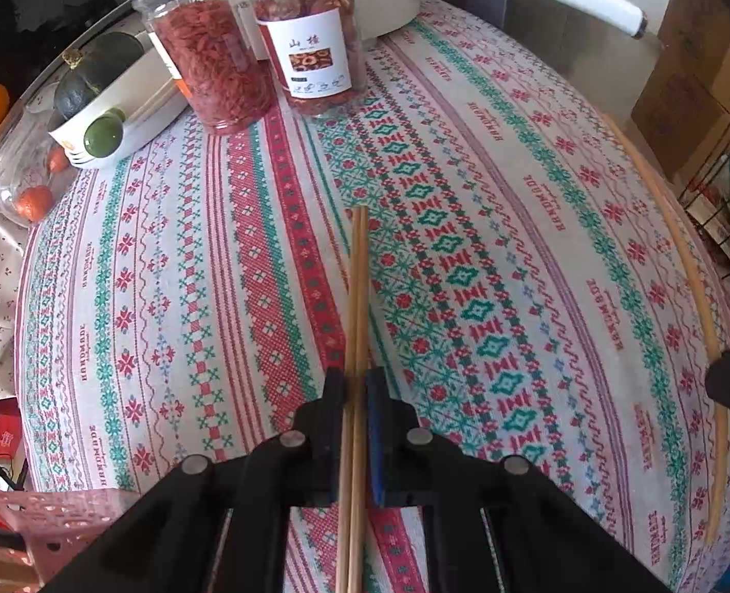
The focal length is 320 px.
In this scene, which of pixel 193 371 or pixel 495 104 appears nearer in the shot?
pixel 193 371

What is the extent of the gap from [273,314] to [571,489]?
16.9cm

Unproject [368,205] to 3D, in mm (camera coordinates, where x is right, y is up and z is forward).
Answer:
(2, 48, 163)

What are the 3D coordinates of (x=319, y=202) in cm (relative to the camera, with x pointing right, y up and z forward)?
(-2.5, 5.2, 16.7)

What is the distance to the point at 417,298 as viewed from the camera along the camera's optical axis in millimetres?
143

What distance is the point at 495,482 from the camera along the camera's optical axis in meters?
0.064

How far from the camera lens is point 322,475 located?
2.74 inches

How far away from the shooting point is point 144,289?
0.160m

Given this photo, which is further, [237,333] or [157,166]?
[157,166]

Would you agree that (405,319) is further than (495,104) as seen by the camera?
No

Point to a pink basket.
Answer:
[55,519]

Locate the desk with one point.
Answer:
(163, 293)

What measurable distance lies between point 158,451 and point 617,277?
0.876 ft

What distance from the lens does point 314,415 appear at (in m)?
0.093

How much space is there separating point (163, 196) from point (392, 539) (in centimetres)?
24.8

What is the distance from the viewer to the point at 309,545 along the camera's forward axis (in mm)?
108

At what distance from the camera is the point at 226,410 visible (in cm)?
13.3

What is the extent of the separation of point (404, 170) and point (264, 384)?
0.445 ft

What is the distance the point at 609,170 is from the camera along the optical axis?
156 millimetres
